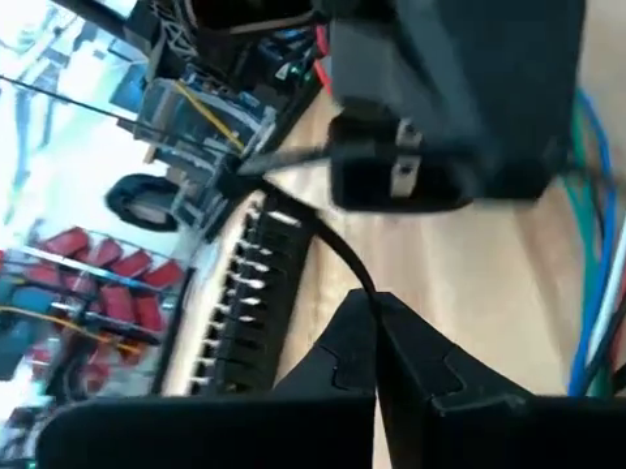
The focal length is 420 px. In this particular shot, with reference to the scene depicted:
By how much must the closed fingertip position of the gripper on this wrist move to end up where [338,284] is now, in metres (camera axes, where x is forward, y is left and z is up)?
(0.164, 0.001, -0.012)

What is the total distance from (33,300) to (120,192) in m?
0.916

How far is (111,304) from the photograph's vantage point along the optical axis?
307.8cm

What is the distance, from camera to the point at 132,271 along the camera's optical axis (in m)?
3.201

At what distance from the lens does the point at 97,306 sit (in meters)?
3.034

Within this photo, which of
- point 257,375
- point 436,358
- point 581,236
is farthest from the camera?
point 257,375

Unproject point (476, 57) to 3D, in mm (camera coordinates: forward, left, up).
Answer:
(71, -28, 31)

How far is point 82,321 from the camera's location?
114.17 inches

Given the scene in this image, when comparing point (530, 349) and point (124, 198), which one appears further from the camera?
point (124, 198)

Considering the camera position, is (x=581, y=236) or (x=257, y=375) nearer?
(x=581, y=236)

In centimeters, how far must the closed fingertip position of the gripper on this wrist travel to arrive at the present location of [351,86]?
6.9

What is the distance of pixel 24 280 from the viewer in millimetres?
2879

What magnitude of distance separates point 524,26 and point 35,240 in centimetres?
352.4

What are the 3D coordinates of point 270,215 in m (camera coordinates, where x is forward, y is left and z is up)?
(0.337, 0.033, 0.015)

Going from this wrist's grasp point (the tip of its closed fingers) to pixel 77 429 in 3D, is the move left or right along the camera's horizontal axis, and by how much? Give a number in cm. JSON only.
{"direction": "left", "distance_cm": 3.7}

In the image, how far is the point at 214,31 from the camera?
0.145 m

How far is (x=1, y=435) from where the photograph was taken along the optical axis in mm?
2512

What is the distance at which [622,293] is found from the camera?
118 millimetres

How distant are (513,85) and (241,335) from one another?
269 mm

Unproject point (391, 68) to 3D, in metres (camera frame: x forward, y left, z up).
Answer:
(0.108, -0.020, 0.043)

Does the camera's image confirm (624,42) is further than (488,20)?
Yes

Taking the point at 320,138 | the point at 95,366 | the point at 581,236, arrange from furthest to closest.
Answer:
the point at 95,366, the point at 320,138, the point at 581,236

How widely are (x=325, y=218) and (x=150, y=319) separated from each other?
3116 millimetres

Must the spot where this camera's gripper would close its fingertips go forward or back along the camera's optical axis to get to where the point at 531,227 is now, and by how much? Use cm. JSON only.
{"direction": "forward", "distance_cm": 4.8}

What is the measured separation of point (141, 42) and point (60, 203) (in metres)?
2.664

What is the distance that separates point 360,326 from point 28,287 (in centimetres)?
333.0

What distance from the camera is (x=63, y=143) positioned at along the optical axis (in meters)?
3.107
